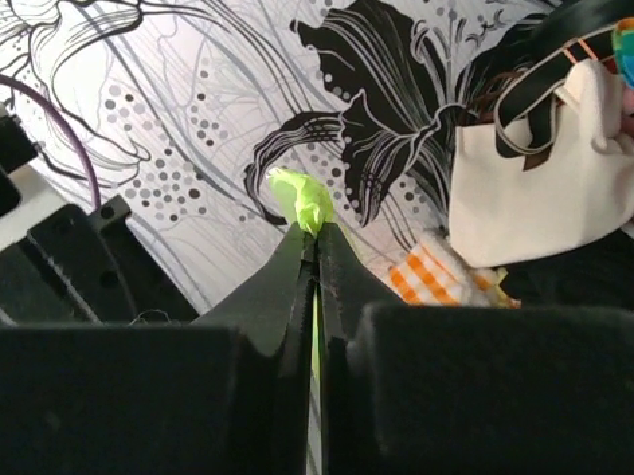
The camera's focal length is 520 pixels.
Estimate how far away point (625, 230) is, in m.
0.574
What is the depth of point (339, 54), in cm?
72.8
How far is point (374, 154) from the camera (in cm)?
79.3
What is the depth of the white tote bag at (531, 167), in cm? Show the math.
Physical size ~ 25.6 cm
Endpoints: (451, 190), (633, 139)
Size in pixels = sqrt((633 - 451)**2 + (190 - 139)**2) = 189 px
Distance from the camera = focal length * physical size / size in pixels = 520 * 25.6 / 189 = 70.4 cm
